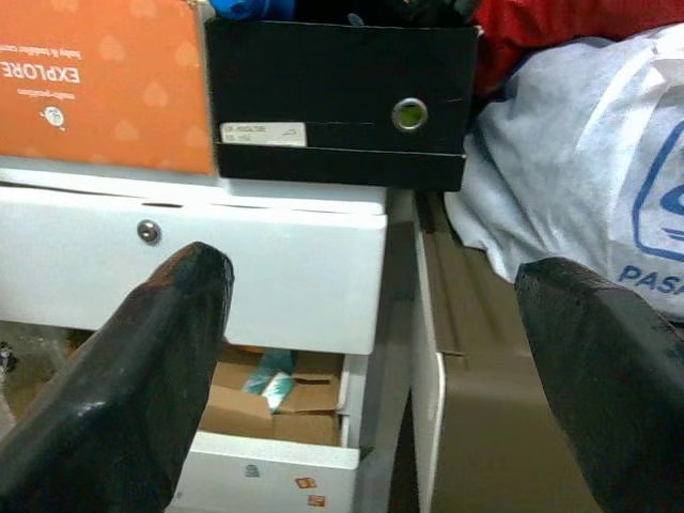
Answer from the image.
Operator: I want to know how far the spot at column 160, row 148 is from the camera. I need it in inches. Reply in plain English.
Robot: Looking through the camera, the spot at column 160, row 148 is about 14.8 inches away.
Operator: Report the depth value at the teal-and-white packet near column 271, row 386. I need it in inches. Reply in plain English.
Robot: The teal-and-white packet near column 271, row 386 has a depth from the camera of 21.4 inches.
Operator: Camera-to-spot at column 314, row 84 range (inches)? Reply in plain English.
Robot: Relative to the camera, the spot at column 314, row 84 sits at a depth of 12.9 inches.
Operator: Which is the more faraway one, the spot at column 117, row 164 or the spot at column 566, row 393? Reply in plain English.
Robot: Between the spot at column 117, row 164 and the spot at column 566, row 393, the object deeper in the scene is the spot at column 117, row 164.
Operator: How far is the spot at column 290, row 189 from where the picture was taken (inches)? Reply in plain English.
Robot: The depth of the spot at column 290, row 189 is 15.3 inches.
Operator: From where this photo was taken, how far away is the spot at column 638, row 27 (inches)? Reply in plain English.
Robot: From the lens, the spot at column 638, row 27 is about 14.3 inches away.
